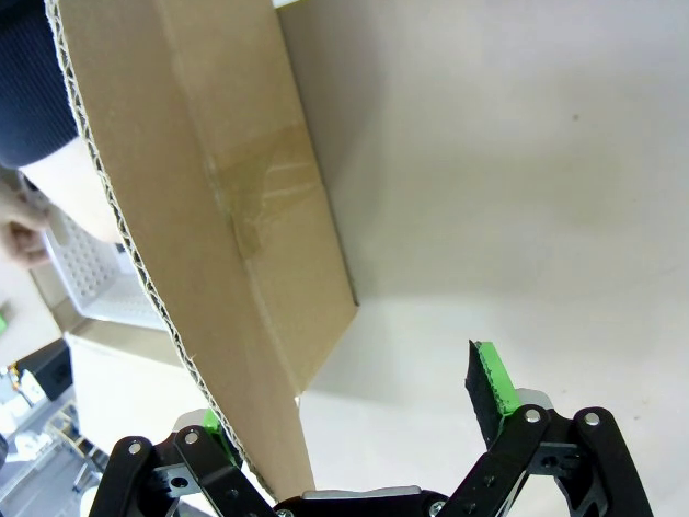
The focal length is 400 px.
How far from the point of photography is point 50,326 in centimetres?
37.8

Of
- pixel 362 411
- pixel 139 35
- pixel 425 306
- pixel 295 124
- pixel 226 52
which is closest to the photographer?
pixel 139 35

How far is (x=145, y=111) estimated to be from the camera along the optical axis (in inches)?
4.25

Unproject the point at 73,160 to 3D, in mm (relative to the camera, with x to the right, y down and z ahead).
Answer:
(-137, -51, 167)

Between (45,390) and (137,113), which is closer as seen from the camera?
(137,113)

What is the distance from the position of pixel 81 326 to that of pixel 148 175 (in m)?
0.397

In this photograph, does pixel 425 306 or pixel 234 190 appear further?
pixel 425 306

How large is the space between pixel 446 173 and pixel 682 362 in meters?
0.224

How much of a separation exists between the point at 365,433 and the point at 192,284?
325 mm

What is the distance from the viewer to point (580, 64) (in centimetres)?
16.8

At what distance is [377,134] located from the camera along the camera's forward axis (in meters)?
0.237

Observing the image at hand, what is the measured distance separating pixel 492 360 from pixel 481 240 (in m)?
0.130

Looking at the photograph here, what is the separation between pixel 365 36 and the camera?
21.0cm

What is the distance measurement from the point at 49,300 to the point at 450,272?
43.2cm

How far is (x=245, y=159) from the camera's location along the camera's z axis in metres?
0.166

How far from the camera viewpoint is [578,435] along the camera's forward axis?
8.5 cm

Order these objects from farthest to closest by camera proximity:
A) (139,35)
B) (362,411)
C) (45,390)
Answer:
(45,390) > (362,411) > (139,35)

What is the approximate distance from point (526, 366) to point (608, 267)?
0.099 meters

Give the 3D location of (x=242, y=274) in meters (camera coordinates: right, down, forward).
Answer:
(-0.042, 0.006, 0.160)

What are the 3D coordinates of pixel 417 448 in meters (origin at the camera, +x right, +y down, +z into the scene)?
(0.074, 0.191, 0.367)

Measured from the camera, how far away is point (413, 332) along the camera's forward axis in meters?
0.299

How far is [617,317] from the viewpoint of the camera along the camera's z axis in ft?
0.725

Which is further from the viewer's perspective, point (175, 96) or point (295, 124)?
point (295, 124)
